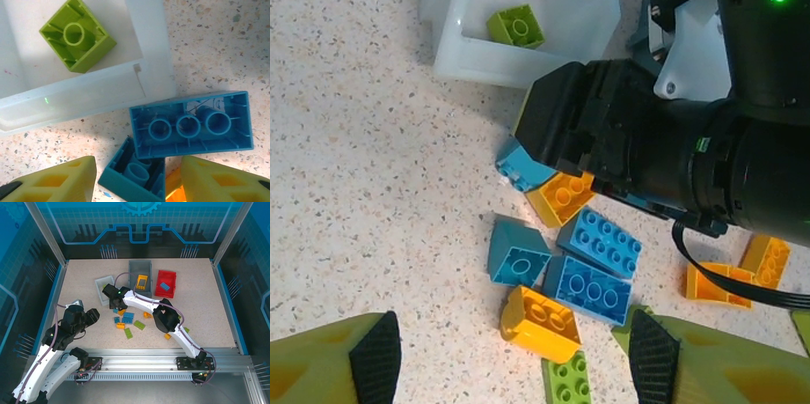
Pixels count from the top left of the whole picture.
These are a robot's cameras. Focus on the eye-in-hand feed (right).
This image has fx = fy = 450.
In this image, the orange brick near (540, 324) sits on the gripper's right.
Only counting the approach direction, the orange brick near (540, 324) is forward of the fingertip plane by 149 mm.
